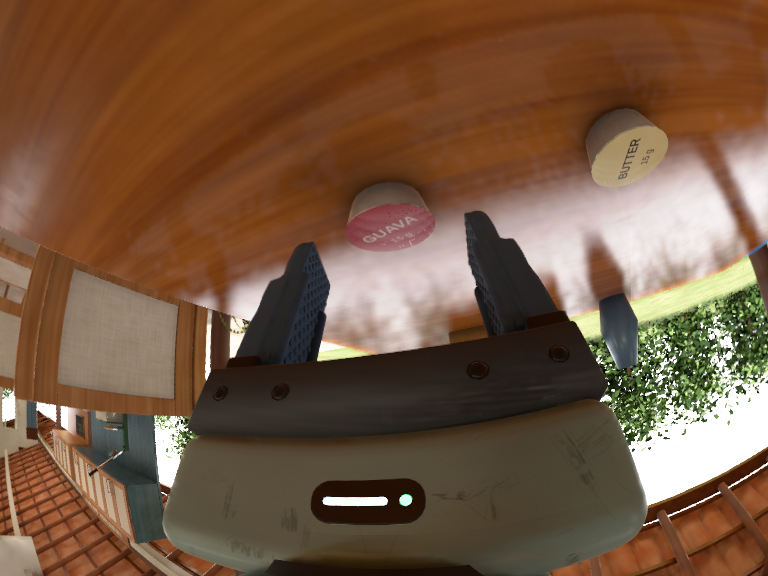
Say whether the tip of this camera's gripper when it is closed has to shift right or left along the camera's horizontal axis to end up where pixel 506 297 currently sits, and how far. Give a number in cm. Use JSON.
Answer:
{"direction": "right", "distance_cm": 3.2}

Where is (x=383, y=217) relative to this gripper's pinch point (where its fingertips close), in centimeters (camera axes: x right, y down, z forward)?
(-0.5, -1.4, -1.0)

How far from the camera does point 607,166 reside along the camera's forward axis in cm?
11.2

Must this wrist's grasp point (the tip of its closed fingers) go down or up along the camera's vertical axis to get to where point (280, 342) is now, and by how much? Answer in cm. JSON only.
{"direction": "down", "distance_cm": 3.6}

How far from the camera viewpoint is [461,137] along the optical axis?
4.71 inches

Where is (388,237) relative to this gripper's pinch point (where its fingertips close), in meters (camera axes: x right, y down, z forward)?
(-0.002, -0.008, 0.008)

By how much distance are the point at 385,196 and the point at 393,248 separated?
0.132 feet

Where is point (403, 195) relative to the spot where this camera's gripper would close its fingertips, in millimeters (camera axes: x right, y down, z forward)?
(5, -24, -13)

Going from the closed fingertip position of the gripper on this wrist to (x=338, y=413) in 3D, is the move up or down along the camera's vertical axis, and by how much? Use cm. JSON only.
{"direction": "down", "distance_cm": 4.3}

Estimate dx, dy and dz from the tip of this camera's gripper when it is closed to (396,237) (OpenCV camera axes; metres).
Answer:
(0.002, -0.008, 0.009)

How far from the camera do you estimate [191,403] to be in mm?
547

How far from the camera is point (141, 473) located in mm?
1874

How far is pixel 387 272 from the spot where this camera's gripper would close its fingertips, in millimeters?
96

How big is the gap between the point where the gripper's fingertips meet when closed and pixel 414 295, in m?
0.160

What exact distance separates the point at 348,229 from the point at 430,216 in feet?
0.130

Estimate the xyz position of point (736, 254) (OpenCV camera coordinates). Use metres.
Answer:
(0.642, -0.061, 0.309)

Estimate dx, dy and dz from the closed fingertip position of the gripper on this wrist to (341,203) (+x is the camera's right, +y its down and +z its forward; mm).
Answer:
(-26, -25, 4)

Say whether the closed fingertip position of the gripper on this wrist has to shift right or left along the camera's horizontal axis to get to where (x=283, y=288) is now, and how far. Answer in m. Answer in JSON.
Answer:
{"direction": "left", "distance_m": 0.043}

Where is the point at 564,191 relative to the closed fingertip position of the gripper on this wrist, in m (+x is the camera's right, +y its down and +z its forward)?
(0.102, -0.039, 0.007)

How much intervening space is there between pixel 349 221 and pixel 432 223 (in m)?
0.041
